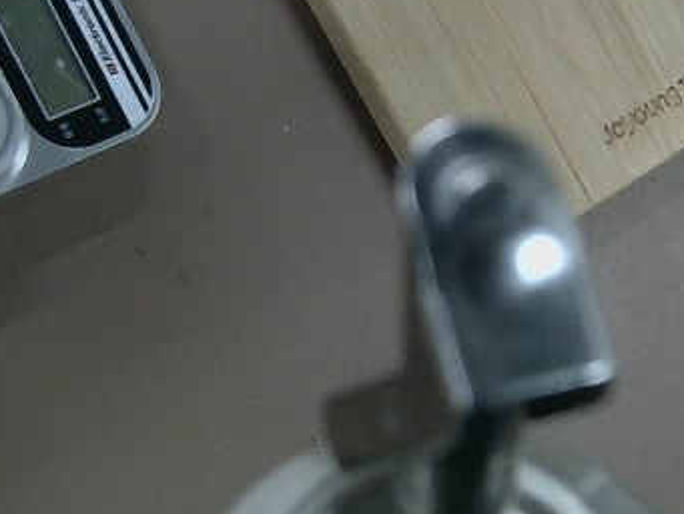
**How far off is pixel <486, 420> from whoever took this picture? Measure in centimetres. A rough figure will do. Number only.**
11

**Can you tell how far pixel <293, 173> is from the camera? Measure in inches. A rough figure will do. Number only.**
15

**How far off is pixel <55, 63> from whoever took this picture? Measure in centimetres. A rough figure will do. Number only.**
35

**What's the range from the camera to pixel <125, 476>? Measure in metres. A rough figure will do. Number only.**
0.35

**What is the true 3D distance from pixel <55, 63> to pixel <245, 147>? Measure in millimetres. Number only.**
81

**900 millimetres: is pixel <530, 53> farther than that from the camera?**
no

